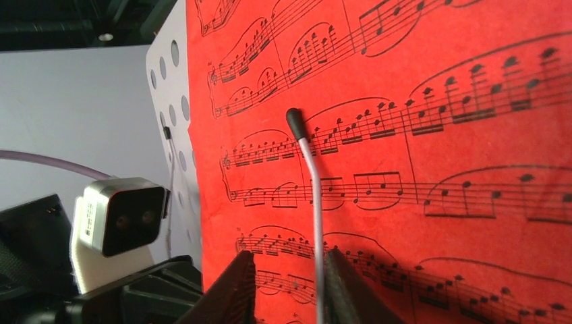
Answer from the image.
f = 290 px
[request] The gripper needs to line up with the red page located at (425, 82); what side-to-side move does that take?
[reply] Right 31 mm
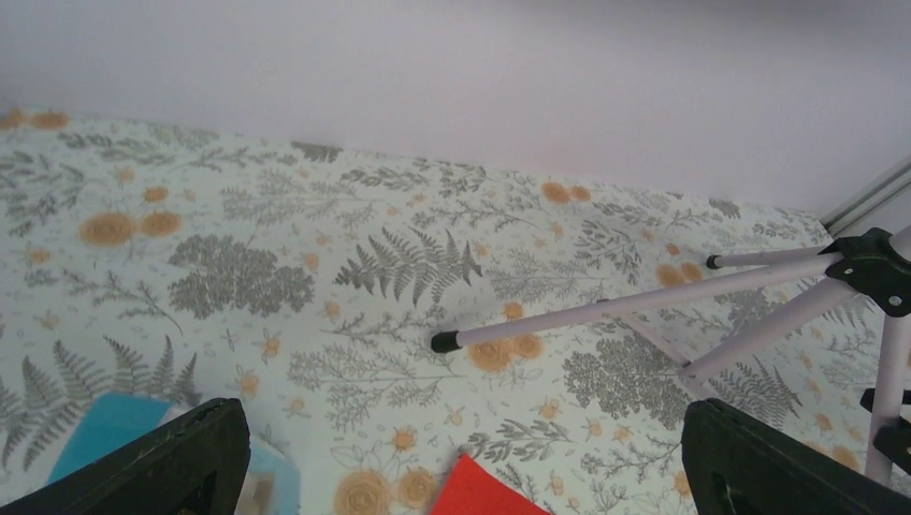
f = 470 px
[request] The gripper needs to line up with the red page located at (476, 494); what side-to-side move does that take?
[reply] Right 11 mm
